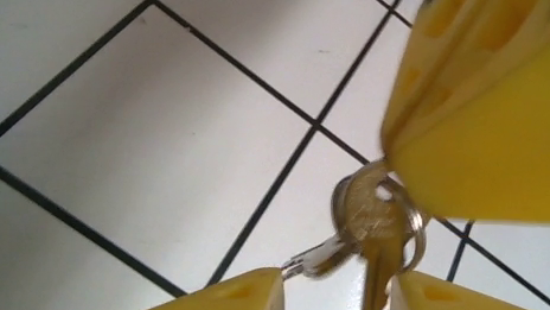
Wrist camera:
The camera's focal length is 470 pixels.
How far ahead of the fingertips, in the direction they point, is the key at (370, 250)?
The key at (370, 250) is 6 mm ahead.

